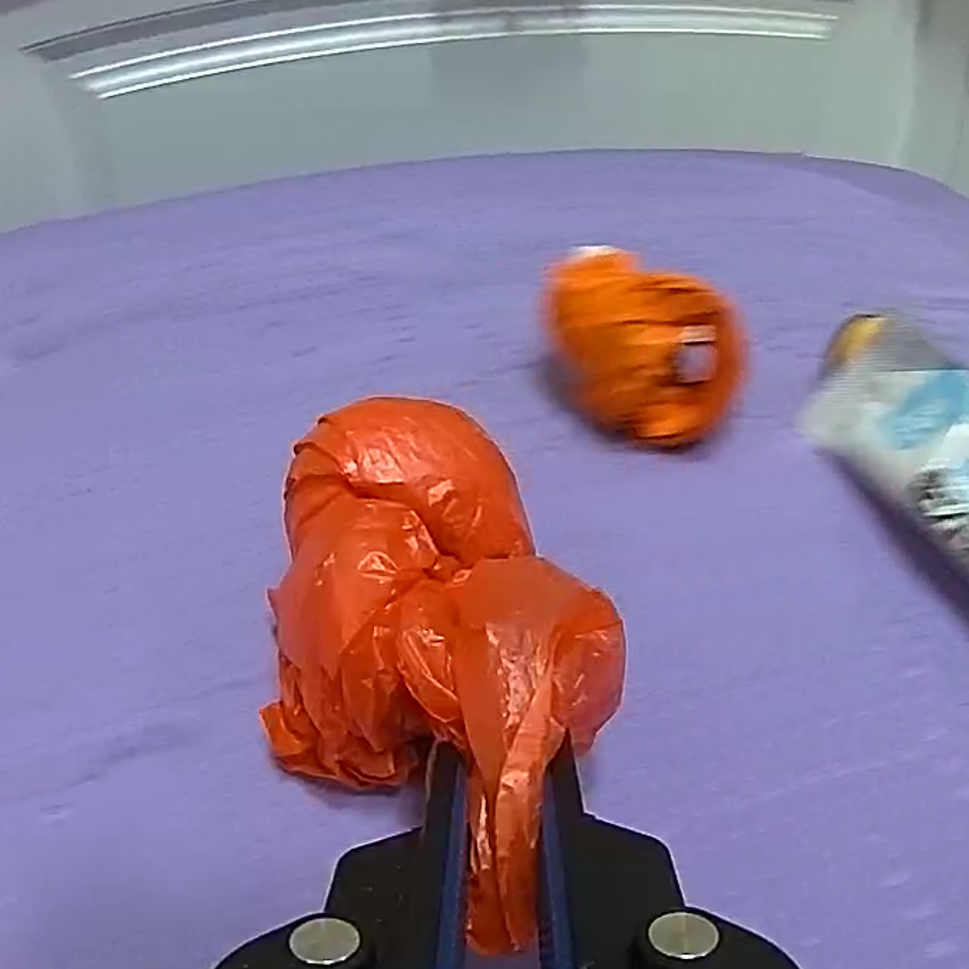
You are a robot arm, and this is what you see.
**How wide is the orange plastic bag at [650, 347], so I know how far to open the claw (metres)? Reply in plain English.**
Side to side, the width of the orange plastic bag at [650, 347] is about 0.052 metres.

